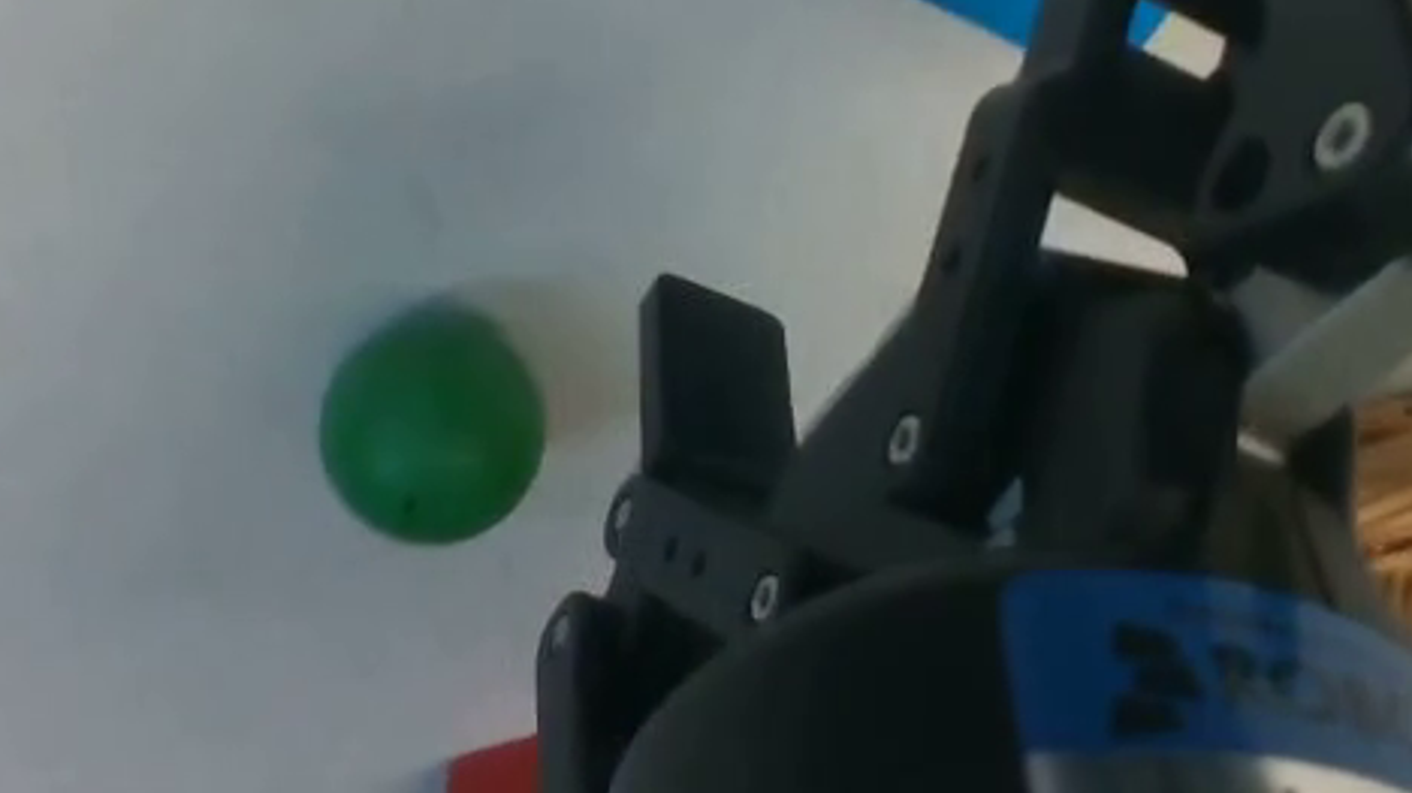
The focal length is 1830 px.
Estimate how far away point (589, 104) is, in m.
0.33
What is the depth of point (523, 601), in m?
0.41
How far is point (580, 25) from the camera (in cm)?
32.2
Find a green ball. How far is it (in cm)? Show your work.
Location: (432, 408)
Edge pixels: (339, 494), (527, 368)
Size in the image = sqrt((527 - 339)^2 + (494 - 368)^2) = 226 px
True size ≈ 4.2 cm
Distance = focal length * true size / size in the image = 1830 * 4.2 / 226 = 34.0 cm
